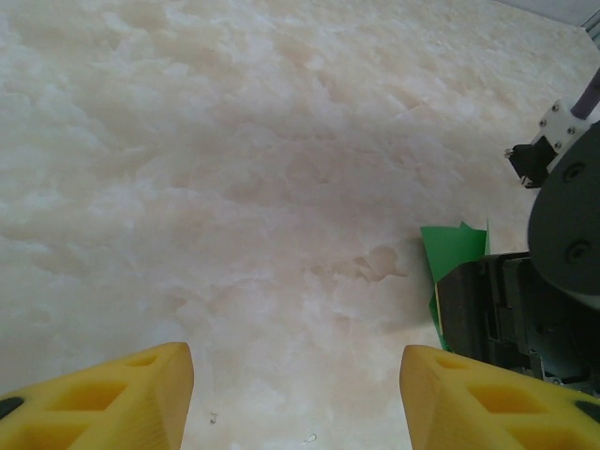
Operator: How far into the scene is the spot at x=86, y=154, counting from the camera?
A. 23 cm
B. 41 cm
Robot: A.
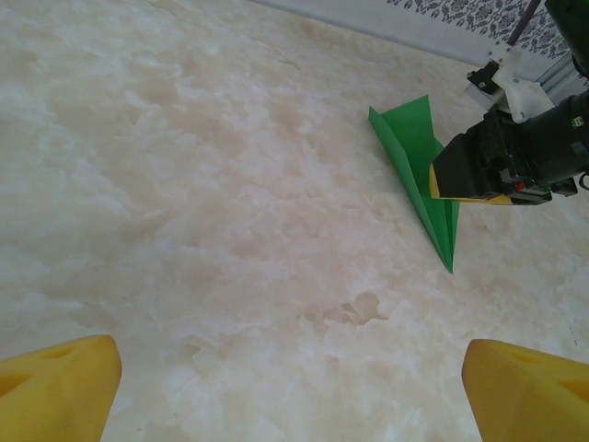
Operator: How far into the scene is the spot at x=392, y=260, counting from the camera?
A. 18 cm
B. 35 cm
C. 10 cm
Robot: B.
